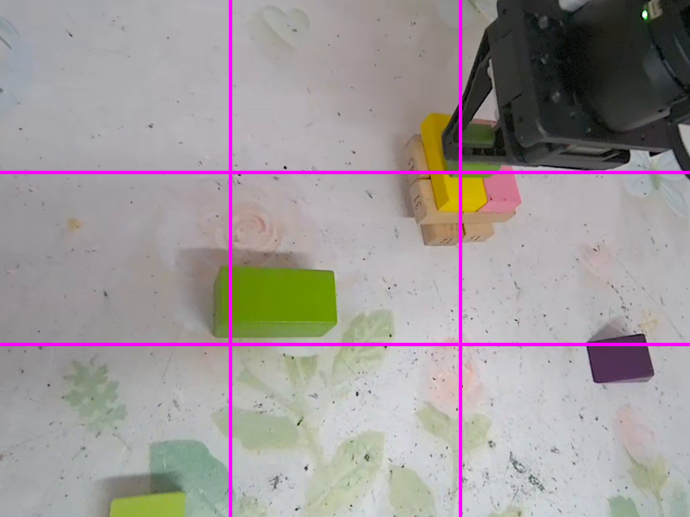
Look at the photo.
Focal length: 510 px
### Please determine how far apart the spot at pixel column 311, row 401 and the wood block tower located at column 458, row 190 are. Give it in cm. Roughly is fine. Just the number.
15

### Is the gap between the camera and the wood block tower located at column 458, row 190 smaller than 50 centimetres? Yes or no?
yes

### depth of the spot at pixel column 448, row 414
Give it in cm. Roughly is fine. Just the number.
31

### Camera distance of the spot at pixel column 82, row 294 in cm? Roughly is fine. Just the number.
27

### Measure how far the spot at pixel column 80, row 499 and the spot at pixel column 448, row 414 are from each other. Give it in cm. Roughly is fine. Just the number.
20

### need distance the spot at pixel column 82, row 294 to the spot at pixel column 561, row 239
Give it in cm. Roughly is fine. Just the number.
33

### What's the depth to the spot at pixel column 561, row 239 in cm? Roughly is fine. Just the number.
40

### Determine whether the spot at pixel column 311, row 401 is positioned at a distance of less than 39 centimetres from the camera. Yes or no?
yes

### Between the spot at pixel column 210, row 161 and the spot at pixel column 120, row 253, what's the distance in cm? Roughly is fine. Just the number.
7

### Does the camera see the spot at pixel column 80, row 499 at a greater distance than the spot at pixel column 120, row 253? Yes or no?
no

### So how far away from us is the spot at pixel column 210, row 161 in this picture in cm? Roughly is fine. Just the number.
32

